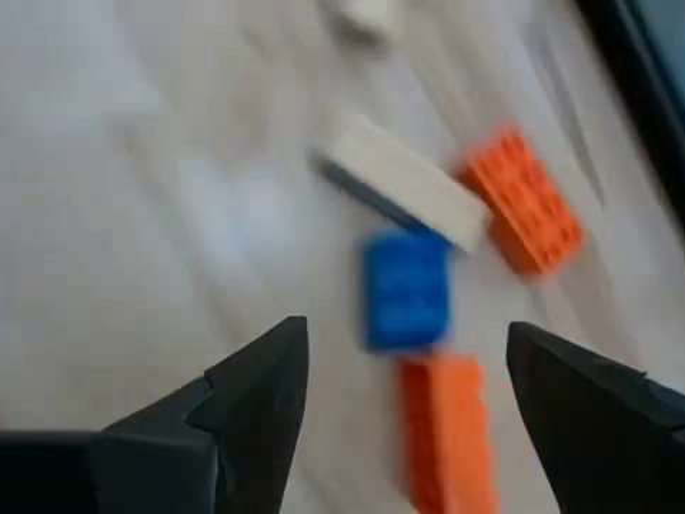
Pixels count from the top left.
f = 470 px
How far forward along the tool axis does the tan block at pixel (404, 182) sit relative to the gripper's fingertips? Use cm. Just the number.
9.3
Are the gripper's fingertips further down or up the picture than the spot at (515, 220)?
down
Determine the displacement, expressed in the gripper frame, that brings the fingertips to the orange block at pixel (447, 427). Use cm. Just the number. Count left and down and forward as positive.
[-1.8, 6.5, 4.6]
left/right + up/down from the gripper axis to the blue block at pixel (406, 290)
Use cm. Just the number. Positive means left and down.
[-0.3, 2.0]
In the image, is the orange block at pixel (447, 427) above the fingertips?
no
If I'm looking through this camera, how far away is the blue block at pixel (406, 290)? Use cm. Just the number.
18.5
